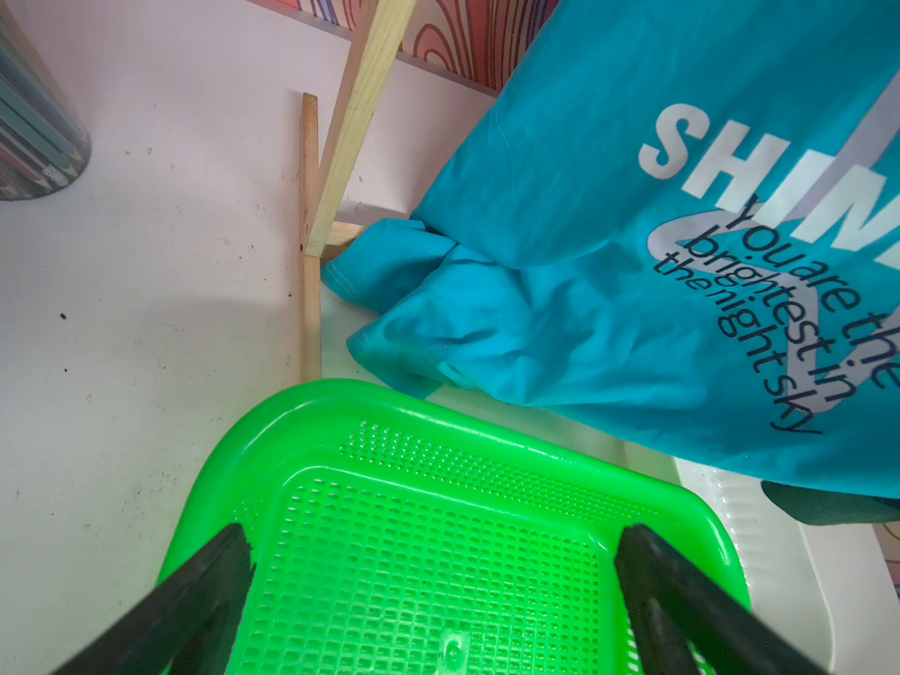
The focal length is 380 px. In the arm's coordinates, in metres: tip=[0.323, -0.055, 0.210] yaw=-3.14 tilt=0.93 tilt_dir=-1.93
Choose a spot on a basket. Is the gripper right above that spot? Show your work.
Basket: at (433, 530)
Going straight down, the gripper lands at: (310, 511)
Offset right in the image ≈ 0.093 m
Offset up in the image ≈ -0.014 m
Image right, in the arm's axes = (cos(yaw), sin(yaw)) = (cos(-3.14), sin(-3.14)) = (-1.000, -0.002)
Image up, in the arm's axes = (-sin(yaw), cos(yaw)) = (0.002, -1.000)
Move = offset right × image right + offset up × image up = 0.093 × (-1.000, -0.002) + (-0.014) × (0.002, -1.000) = (-0.093, 0.014) m
New position = tip + move = (0.323, -0.055) + (-0.093, 0.014) = (0.230, -0.041) m
Length of the move = √((-0.093)² + 0.014²) = 0.094 m
Lined up (within 0.02 m)? 0.094 ≥ 0.02, so no
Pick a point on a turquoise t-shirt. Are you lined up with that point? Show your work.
Turquoise t-shirt: at (677, 256)
Going straight down, the gripper lands at: (310, 511)
Offset right in the image ≈ 0.160 m
Offset up in the image ≈ 0.128 m
Image right, in the arm's axes = (cos(yaw), sin(yaw)) = (cos(-3.14), sin(-3.14)) = (-1.000, -0.002)
Image up, in the arm's axes = (-sin(yaw), cos(yaw)) = (0.002, -1.000)
Move = offset right × image right + offset up × image up = 0.160 × (-1.000, -0.002) + 0.128 × (0.002, -1.000) = (-0.160, -0.128) m
New position = tip + move = (0.323, -0.055) + (-0.160, -0.128) = (0.163, -0.183) m
Length of the move = √((-0.160)² + (-0.128)²) = 0.205 m
Lined up (within 0.02 m)? 0.205 ≥ 0.02, so no
